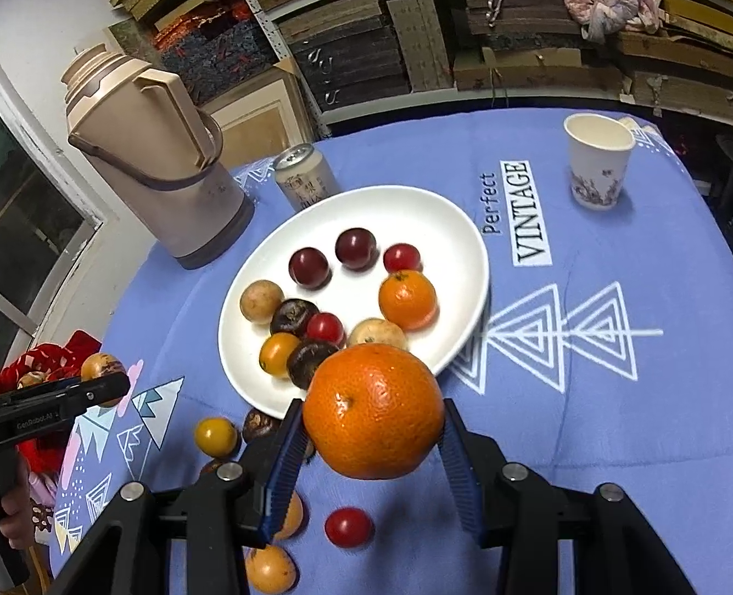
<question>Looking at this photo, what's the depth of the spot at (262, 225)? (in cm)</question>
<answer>46.4 cm</answer>
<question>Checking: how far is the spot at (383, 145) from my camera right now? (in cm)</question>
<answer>47.2 cm</answer>
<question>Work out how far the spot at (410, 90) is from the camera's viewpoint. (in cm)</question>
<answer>111.0 cm</answer>
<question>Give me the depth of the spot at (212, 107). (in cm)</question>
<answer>119.1 cm</answer>
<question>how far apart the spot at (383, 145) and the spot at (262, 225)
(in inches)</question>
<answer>8.5 in</answer>
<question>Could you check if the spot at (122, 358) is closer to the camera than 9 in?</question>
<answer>no</answer>
